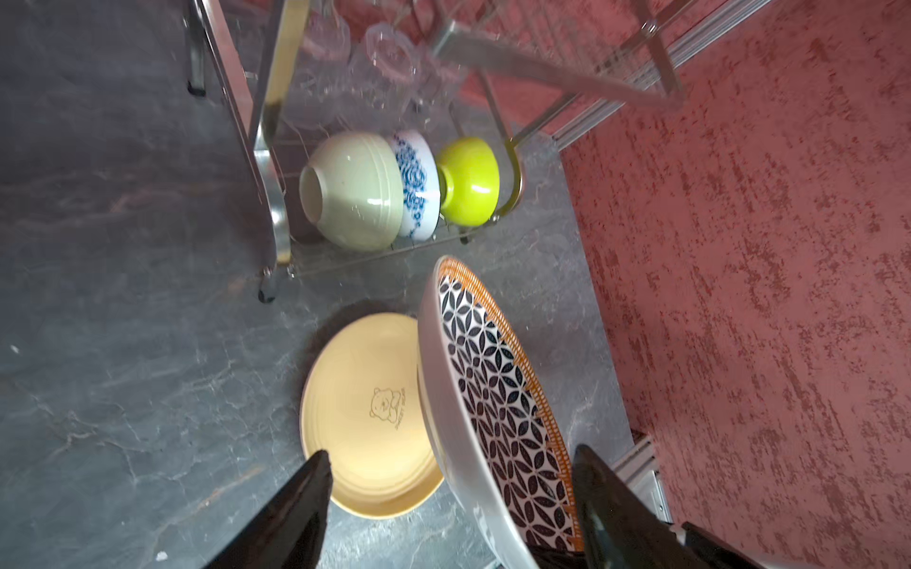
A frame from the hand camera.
1. How wide do my fingers need to spread to hold the glazed cream-green ceramic bowl at column 352, row 196 in cm? No need to be exact. Say it as you would aloud.
ten centimetres
2. Is the glazed cream-green ceramic bowl at column 352, row 196 farther from the camera than the dish rack, or is it the other way around?
the glazed cream-green ceramic bowl
